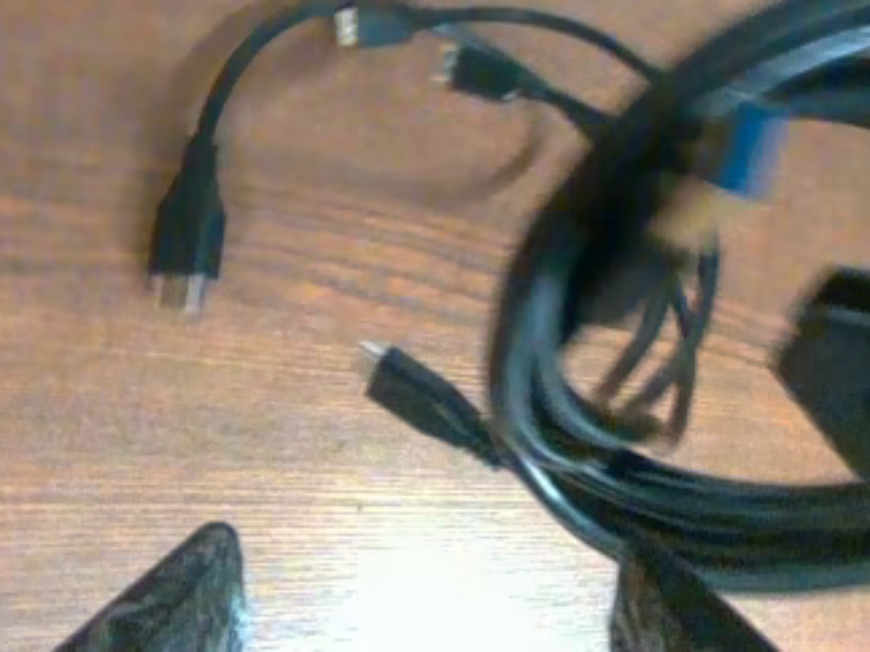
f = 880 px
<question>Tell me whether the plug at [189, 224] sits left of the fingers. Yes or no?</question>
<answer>yes</answer>
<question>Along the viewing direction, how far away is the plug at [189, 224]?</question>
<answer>0.268m</answer>
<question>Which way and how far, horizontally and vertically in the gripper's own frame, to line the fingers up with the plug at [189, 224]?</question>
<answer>0.078m to the left, 0.035m down</answer>
